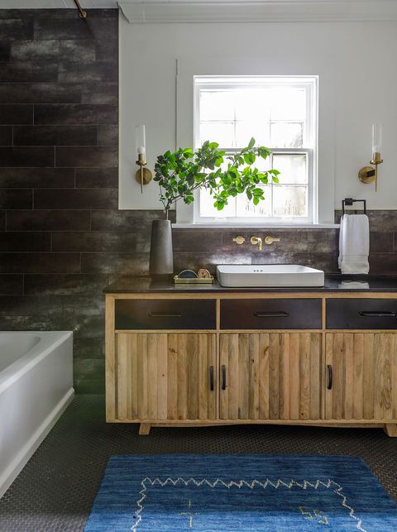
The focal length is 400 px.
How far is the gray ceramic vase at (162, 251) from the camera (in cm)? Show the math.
Endpoints: (161, 219), (161, 276)
True span ≈ 37.9 cm
Span in the image = 276 - 219 = 57 px
Distance = focal length × true span / span in the image = 400 × 37.9 / 57 = 266.0 cm
